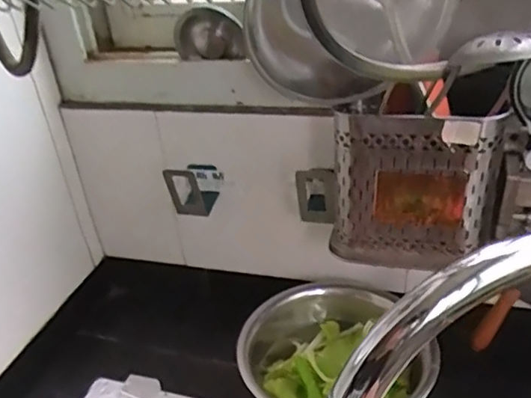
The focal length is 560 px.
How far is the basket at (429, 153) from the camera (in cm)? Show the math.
Edges: (337, 188), (497, 188)
Actual span ≈ 15.9 cm
Span in the image = 497 - 337 = 160 px
Depth = focal length * actual span / span in the image = 560 * 15.9 / 160 = 55.6 cm
